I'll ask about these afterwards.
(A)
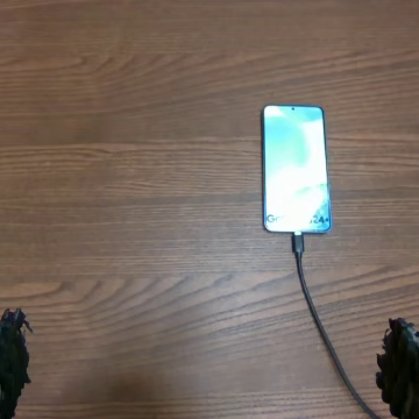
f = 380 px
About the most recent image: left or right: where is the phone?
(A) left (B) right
(B)
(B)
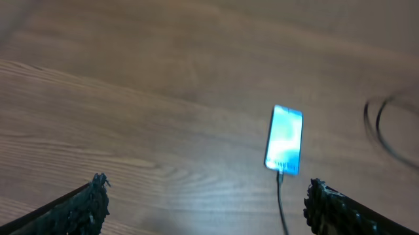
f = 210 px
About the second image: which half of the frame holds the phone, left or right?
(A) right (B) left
(A)
